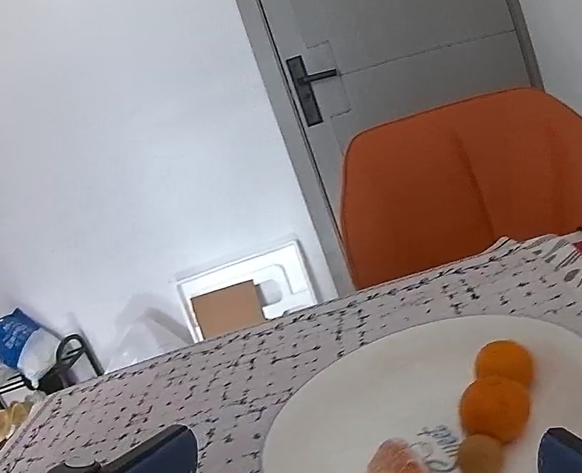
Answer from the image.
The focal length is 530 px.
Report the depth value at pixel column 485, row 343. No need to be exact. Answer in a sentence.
Pixel column 485, row 343 lies at roughly 35 centimeters from the camera.
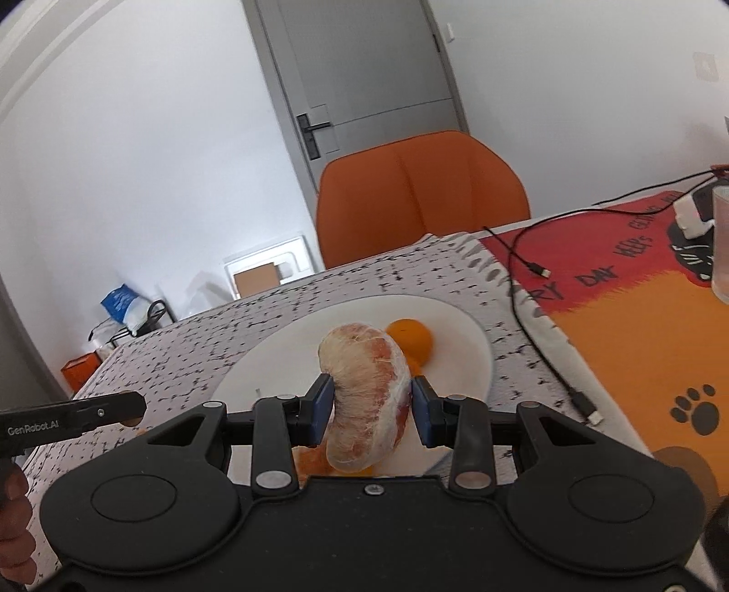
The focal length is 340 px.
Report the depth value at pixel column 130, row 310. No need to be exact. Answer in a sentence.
Pixel column 130, row 310 lies at roughly 158 centimeters from the camera.
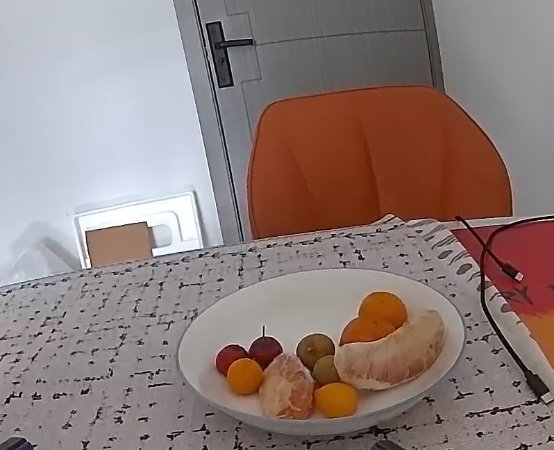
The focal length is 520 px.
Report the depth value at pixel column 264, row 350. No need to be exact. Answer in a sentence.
Pixel column 264, row 350 lies at roughly 38 centimeters from the camera.
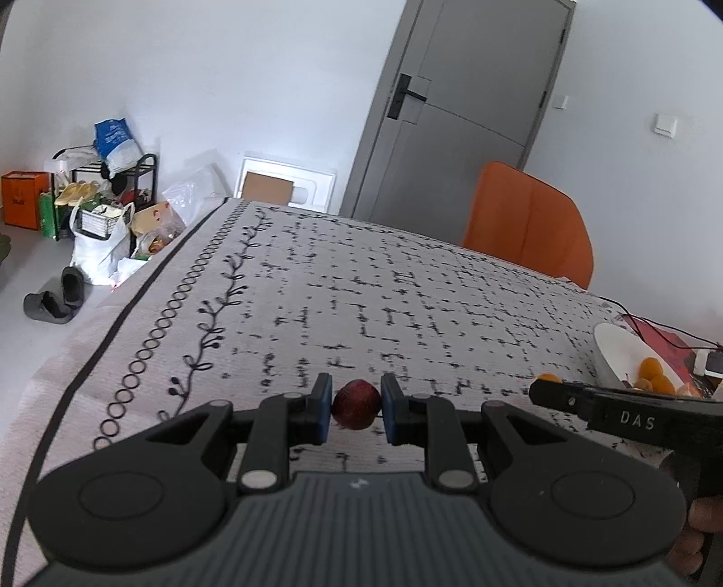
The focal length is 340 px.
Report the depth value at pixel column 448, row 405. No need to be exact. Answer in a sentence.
Pixel column 448, row 405 lies at roughly 9 centimeters from the camera.
